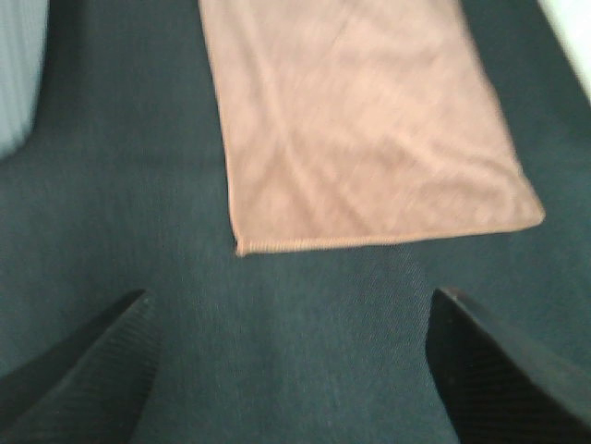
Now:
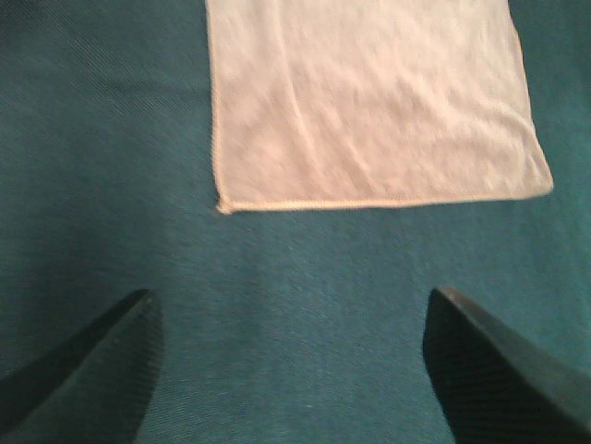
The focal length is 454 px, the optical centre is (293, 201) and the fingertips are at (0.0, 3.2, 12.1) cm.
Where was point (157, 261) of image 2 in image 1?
[186, 297]
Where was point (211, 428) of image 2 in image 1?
[239, 441]
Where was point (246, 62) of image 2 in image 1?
[251, 133]
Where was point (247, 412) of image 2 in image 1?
[272, 427]
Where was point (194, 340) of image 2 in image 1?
[221, 364]
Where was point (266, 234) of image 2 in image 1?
[279, 270]
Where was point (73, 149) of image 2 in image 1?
[116, 212]
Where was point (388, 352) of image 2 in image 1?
[399, 374]
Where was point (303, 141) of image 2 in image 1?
[304, 192]
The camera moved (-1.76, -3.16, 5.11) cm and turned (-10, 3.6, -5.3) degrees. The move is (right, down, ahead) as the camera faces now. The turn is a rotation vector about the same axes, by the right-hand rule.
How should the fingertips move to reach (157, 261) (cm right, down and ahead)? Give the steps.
Match in image 1: (186, 297)
Lens distortion: small
With the camera's turn undone = (186, 297) rotated by (10, -3.6, 5.3) degrees = (153, 206)
Parallax in y = 206 - 261 = -55 px
Pixels from centre = 206 - 201 = 5 px
Depth = (focal length · move down - pixels from centre · move ahead) / parallax = (454 · (-3.16) - 5 · 5.11) / (-55) = (-1434.64 - 25.55) / (-55) = -1460.19 / (-55) = 26.5 cm
Right of the camera = (x - centre x) · depth / focal length = (157 - 293) · 26.5 / 454 = -7.9 cm
Down from the camera = (y - centre y) · depth / focal length = (261 - 201) · 26.5 / 454 = 3.5 cm
Offset = (right, down, depth) - fingertips = (-7.9, 3.5, 26.5) - (0.0, 3.2, 12.1) = (-7.9, 0.3, 14.4) cm
Is that point where the fingertips would close? no
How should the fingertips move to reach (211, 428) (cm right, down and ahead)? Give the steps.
Match in image 1: (239, 441)
Lens distortion: small
With the camera's turn undone = (239, 441) rotated by (10, -3.6, 5.3) degrees = (197, 343)
Parallax in y = 343 - 428 = -85 px
Pixels from centre = 343 - 201 = 142 px
Depth = (focal length · move down - pixels from centre · move ahead) / parallax = (454 · (-3.16) - 142 · 5.11) / (-85) = (-1434.64 - 725.62) / (-85) = -2160.26 / (-85) = 25.4 cm
Right of the camera ≈ -4.6 cm
Down from the camera ≈ 12.5 cm
Offset = (right, down, depth) - fingertips = (-4.6, 12.5, 25.4) - (0.0, 3.2, 12.1) = (-4.6, 9.3, 13.3) cm
Is that point where the fingertips would close? no
